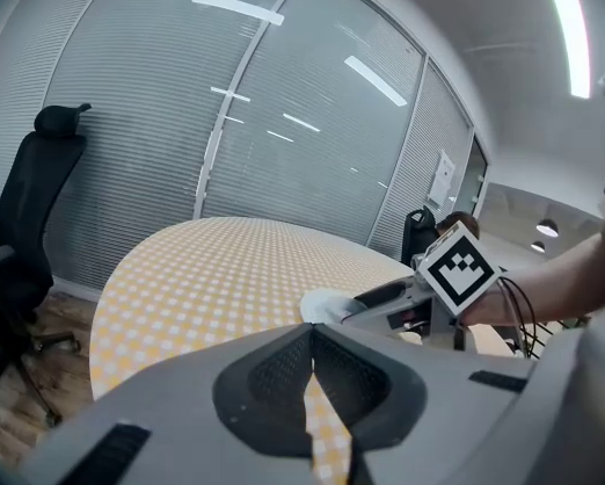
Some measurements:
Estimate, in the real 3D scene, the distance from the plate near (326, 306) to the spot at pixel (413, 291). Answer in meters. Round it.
Roughly 0.13 m
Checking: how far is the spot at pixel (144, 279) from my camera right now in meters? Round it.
Roughly 0.19 m
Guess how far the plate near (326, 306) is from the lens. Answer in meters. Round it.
Roughly 0.26 m
